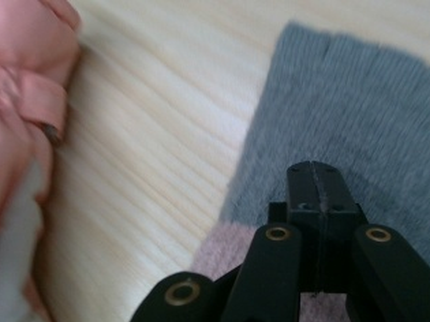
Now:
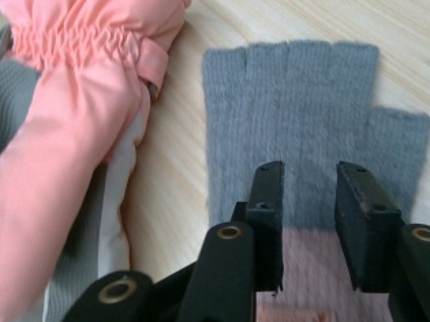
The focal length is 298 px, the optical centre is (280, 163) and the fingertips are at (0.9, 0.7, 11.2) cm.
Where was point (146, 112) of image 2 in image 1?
[46, 159]
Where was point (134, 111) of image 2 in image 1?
[25, 160]
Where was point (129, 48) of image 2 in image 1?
[1, 86]
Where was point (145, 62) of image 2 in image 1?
[30, 100]
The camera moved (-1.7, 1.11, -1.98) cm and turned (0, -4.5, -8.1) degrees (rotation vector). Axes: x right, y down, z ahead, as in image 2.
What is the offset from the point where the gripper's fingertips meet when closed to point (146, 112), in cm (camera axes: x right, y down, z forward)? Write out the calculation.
Same point in image 1: (46, 159)
Lens distortion: small
Without the rotation = (46, 159) rotated by (0, 4.5, 8.1) degrees = (84, 130)
Parallax in x = 84 - 146 = -62 px
Pixels from centre = 84 - 280 = -196 px
Depth = (focal length × move right - pixels from centre × move ahead) / parallax = (298 × (-1.7) - (-196) × (-1.98)) / (-62) = (-506.6 - 388.08) / (-62) = -894.68 / (-62) = 14.4 cm
Right of the camera = (x - centre x) × depth / focal length = (146 - 280) × 14.4 / 298 = -6.5 cm
Down from the camera = (y - centre y) × depth / focal length = (112 - 163) × 14.4 / 298 = -2.5 cm
From the fingertips = (right, down, depth) - fingertips = (-6.5, -2.5, 14.4) - (0.9, 0.7, 11.2) = (-7.4, -3.2, 3.2) cm
Would closing now pinch that exact spot? no
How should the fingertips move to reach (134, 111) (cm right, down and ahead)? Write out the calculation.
Same point in image 1: (25, 160)
Lens distortion: small
Without the rotation = (25, 160) rotated by (0, 4.5, 8.1) degrees = (66, 128)
Parallax in x = 66 - 134 = -68 px
Pixels from centre = 66 - 280 = -214 px
Depth = (focal length × move right - pixels from centre × move ahead) / parallax = (298 × (-1.7) - (-214) × (-1.98)) / (-68) = (-506.6 - 423.72) / (-68) = -930.32 / (-68) = 13.7 cm
Right of the camera = (x - centre x) × depth / focal length = (134 - 280) × 13.7 / 298 = -6.7 cm
Down from the camera = (y - centre y) × depth / focal length = (111 - 163) × 13.7 / 298 = -2.4 cm
From the fingertips = (right, down, depth) - fingertips = (-6.7, -2.4, 13.7) - (0.9, 0.7, 11.2) = (-7.6, -3.1, 2.5) cm
Would closing now pinch that exact spot? no
